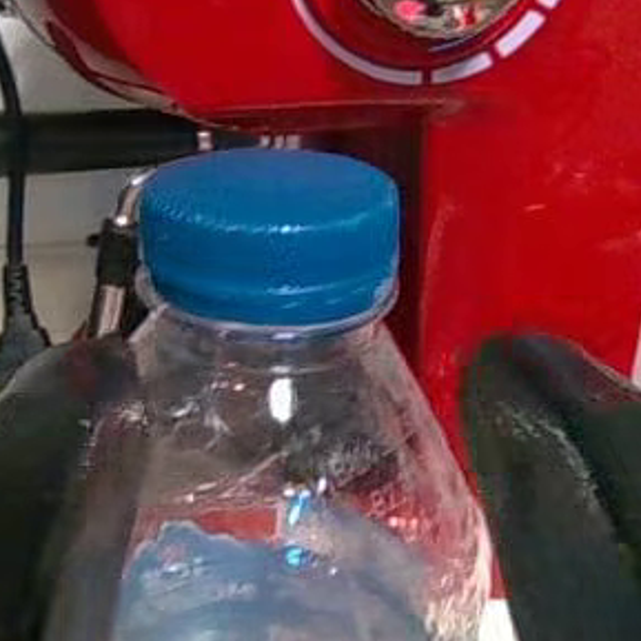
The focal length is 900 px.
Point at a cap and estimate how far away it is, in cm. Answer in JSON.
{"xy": [271, 231], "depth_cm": 9.4}
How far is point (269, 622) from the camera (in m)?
0.113
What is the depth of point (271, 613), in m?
0.113
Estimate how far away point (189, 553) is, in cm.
11.0
